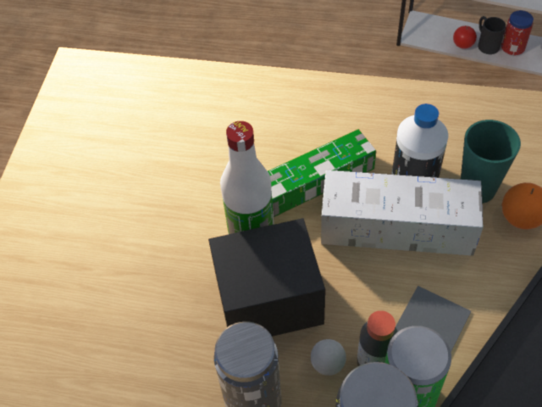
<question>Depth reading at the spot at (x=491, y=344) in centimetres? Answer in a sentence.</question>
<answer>The spot at (x=491, y=344) sits 92.1 centimeters from the camera.</answer>
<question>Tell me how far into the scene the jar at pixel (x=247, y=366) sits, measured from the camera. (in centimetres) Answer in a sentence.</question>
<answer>Along the camera's viewing axis, the jar at pixel (x=247, y=366) is 77.2 centimeters out.</answer>
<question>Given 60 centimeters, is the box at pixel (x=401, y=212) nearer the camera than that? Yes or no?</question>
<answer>no</answer>
